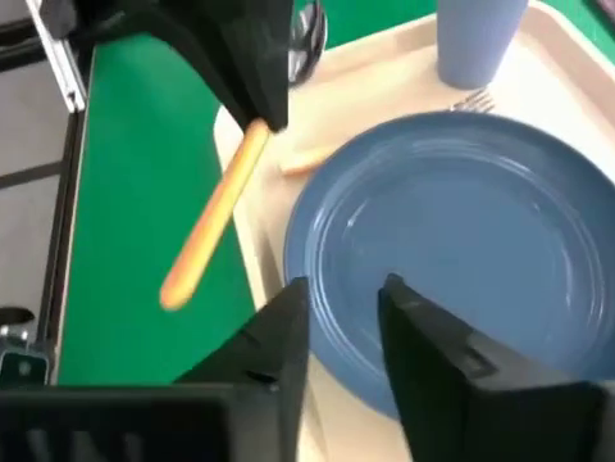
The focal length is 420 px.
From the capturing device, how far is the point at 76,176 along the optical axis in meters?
0.445

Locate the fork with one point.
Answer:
(481, 102)

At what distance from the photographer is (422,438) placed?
75mm

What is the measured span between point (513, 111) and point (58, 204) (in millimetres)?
460

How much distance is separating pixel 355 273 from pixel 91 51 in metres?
0.466

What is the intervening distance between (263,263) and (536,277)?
0.674 feet

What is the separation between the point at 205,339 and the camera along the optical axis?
0.335m

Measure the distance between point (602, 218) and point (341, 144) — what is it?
0.215 metres

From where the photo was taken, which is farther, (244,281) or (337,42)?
(337,42)

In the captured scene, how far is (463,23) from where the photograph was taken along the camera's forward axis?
0.328 m

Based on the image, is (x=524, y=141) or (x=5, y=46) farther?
(x=5, y=46)

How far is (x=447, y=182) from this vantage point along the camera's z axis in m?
0.342

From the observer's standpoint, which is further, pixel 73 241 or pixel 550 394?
pixel 73 241

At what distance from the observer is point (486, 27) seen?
32.5 cm

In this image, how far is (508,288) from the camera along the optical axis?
30.0cm

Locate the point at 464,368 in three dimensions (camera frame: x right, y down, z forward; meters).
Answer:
(0.023, 0.020, 0.061)

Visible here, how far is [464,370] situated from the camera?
61mm

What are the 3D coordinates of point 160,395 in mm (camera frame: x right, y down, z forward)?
(-12, 14, 34)
